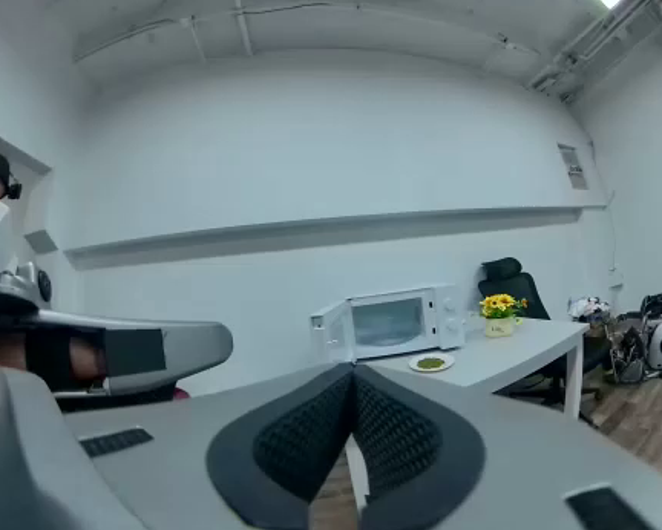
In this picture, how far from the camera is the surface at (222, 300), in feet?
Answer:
~5.0 ft
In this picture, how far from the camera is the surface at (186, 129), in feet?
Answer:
~4.7 ft
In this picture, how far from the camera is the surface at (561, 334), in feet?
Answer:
~2.0 ft
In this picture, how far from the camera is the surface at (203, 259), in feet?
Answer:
~5.0 ft
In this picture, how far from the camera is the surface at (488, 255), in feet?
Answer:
~5.4 ft
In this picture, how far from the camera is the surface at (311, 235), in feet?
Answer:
~5.2 ft
